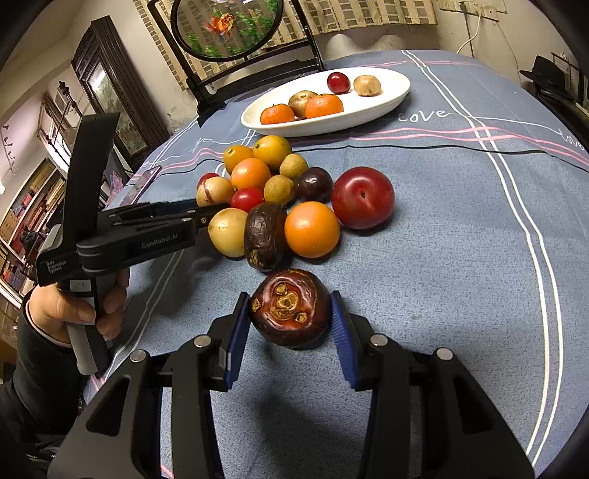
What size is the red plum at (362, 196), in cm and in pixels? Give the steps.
True span ≈ 3.9 cm
Edges: (350, 168), (375, 227)
Span in pixels = √((375 - 350)² + (227 - 168)²) = 64 px
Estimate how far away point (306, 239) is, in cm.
13.0
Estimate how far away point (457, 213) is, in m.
0.125
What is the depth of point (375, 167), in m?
0.178
